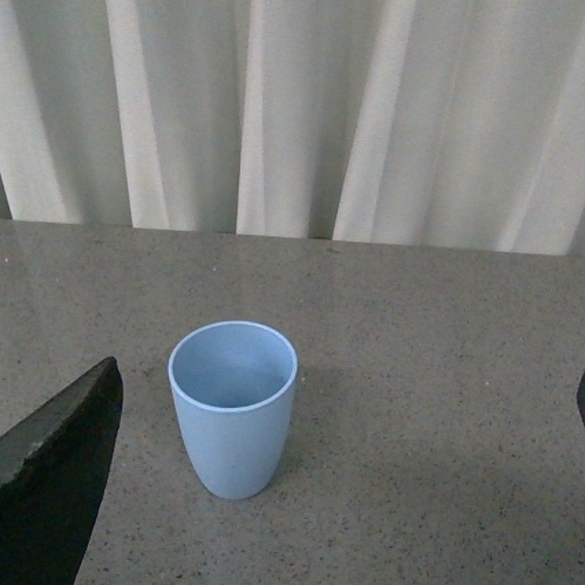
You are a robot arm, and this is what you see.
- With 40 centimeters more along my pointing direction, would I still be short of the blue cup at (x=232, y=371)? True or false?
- false
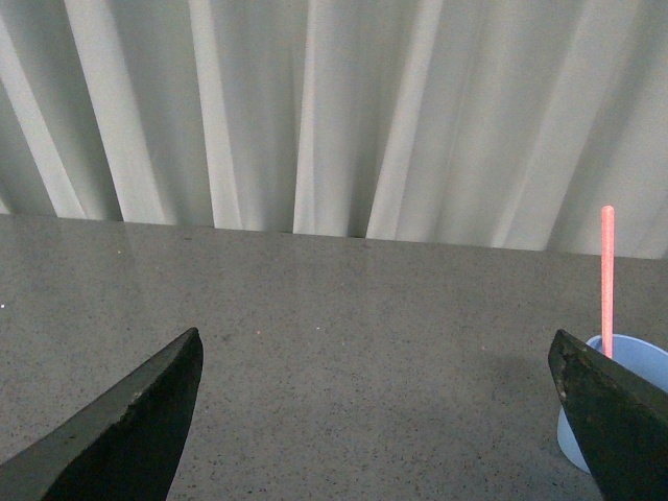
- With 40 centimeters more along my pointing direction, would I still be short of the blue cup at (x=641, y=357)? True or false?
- false
